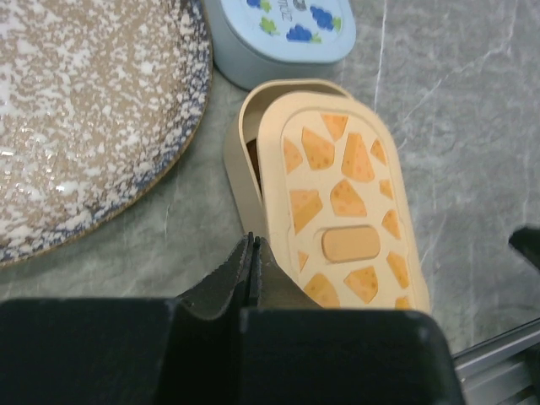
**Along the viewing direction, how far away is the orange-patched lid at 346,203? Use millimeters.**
193

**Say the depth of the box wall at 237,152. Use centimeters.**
19.5

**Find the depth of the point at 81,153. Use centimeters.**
18.3

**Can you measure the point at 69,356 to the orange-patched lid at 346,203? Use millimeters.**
175

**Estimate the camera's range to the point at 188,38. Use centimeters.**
22.1

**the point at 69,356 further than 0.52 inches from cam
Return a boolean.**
True

